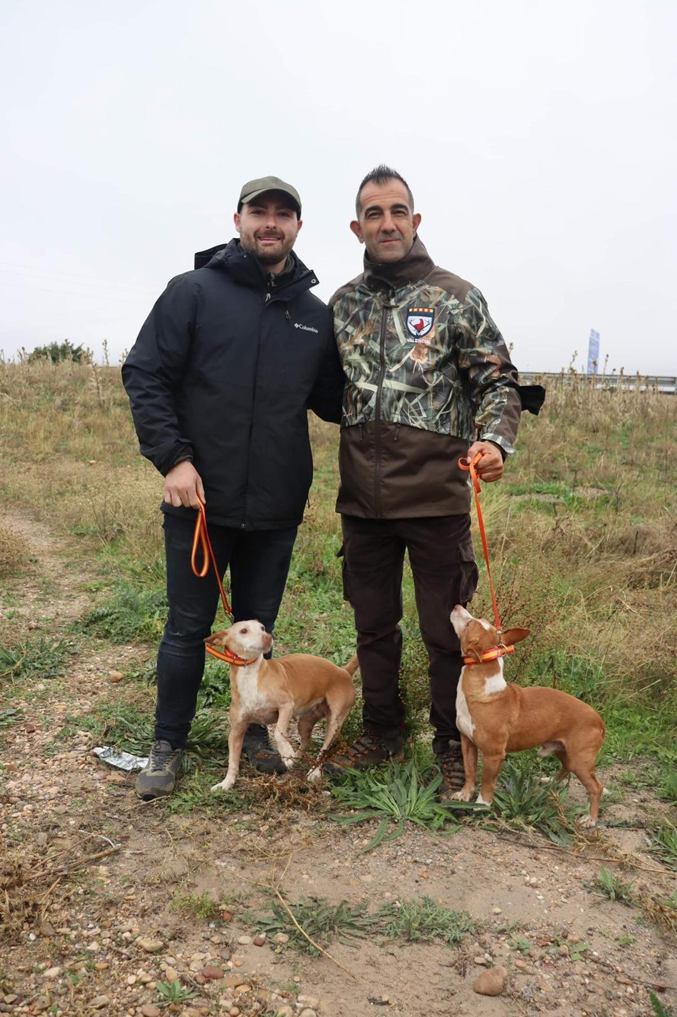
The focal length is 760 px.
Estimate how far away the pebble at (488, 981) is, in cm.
237.7
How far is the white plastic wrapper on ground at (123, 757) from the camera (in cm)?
379.5
